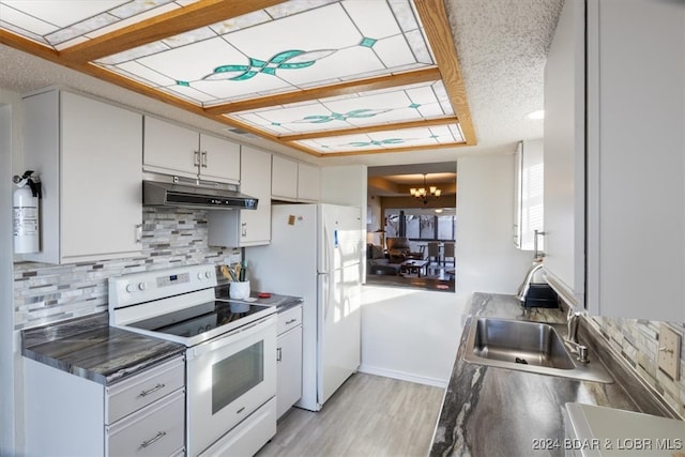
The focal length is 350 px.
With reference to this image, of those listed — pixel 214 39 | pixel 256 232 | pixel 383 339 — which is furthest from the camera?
pixel 383 339

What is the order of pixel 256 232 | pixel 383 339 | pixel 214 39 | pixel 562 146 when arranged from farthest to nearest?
1. pixel 383 339
2. pixel 256 232
3. pixel 214 39
4. pixel 562 146

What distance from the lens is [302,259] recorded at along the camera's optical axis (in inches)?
109

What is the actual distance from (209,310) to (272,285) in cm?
66

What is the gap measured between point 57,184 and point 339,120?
1424 mm

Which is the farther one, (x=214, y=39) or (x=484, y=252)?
(x=484, y=252)

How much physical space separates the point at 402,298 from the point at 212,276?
1.75 m

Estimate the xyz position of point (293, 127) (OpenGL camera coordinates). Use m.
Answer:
(-0.31, 0.64, -2.20)

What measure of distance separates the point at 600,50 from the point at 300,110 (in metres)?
1.39

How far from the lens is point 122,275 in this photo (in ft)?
6.86

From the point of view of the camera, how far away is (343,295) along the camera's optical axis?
10.1 ft

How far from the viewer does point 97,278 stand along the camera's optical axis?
1977 mm

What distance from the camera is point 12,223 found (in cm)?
163

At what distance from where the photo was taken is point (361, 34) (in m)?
1.11

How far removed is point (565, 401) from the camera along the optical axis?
48.1 inches

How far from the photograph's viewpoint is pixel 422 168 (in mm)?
3951

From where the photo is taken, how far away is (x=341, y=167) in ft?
11.8

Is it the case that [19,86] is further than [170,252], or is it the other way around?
[170,252]

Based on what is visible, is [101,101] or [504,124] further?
[504,124]

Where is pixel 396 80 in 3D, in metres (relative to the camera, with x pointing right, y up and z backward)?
(0.22, 0.61, -1.44)

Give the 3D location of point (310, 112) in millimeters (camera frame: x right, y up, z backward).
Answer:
(-173, 633, -1891)

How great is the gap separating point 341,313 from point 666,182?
260 cm

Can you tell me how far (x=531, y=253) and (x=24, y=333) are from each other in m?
3.42
